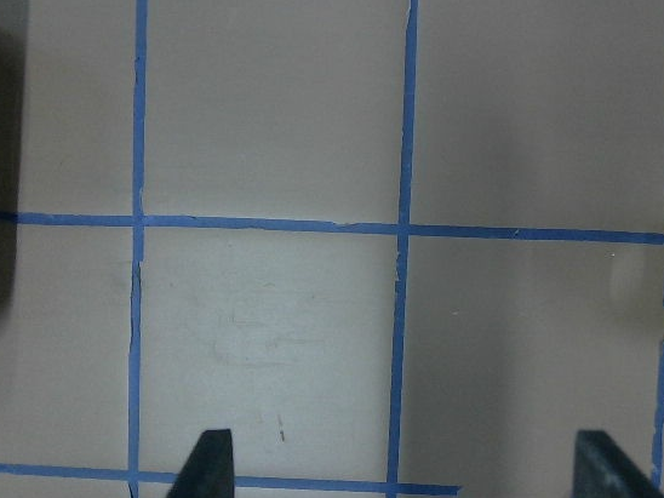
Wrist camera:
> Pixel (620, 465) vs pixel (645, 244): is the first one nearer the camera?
yes
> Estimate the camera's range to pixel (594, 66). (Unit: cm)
48.2 cm or so.
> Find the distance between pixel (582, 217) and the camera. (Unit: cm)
Its depth is about 49.1 cm.
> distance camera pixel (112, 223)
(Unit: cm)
About 51.8 cm.
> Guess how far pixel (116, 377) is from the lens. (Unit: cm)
It's 52.8 cm away.
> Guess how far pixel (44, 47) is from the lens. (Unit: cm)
That's 51.1 cm.
